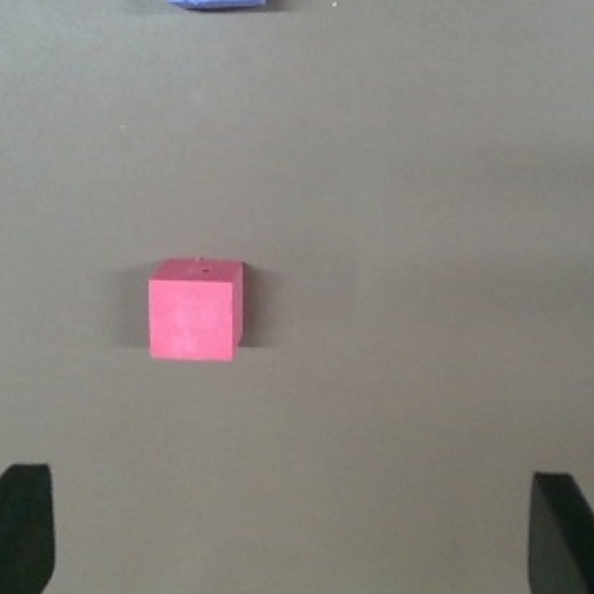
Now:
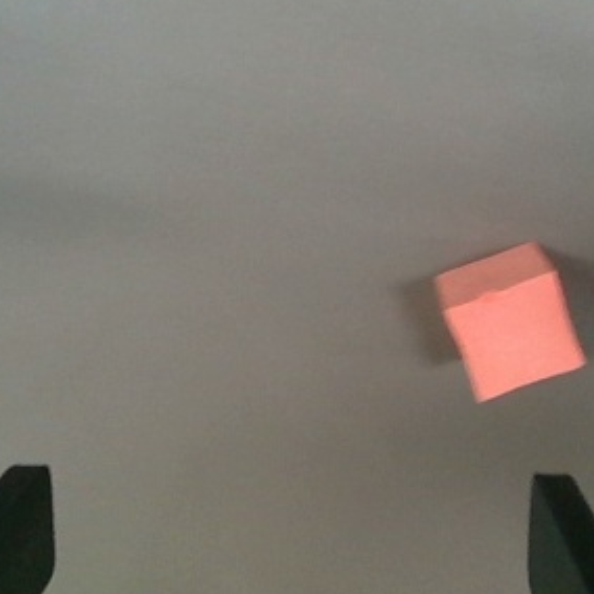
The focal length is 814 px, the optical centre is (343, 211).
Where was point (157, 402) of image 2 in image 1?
[530, 409]
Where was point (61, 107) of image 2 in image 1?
[445, 183]
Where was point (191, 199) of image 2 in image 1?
[550, 240]
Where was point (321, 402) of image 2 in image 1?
out of view
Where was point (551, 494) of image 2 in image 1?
on the gripper
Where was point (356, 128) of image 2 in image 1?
out of view
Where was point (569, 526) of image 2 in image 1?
on the gripper
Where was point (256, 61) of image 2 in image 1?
out of view
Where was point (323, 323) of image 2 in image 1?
out of view
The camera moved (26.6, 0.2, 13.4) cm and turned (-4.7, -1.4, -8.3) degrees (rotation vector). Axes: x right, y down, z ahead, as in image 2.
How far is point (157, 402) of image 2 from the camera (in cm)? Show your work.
In image 1: (530, 409)
Lens distortion: small
Corrected for the turn = (530, 409) rotated by (4.7, 1.4, 8.3) degrees = (522, 366)
Disparity in x = 522 − 157 = 365 px
Pixels from centre = 522 − 343 = 179 px
Depth = (focal length × move right − pixels from centre × move ahead) / disparity = (814 × 26.6 − 179 × 13.4) / 365 = (21652.4 − 2398.6) / 365 = 19253.8 / 365 = 52.8 cm
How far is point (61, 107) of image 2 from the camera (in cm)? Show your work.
In image 1: (445, 183)
Lens distortion: small
Corrected for the turn = (445, 183) rotated by (4.7, 1.4, 8.3) degrees = (474, 132)
Disparity in x = 474 − 61 = 413 px
Pixels from centre = 474 − 343 = 131 px
Depth = (focal length × move right − pixels from centre × move ahead) / disparity = (814 × 26.6 − 131 × 13.4) / 413 = (21652.4 − 1755.4) / 413 = 19897 / 413 = 48.2 cm
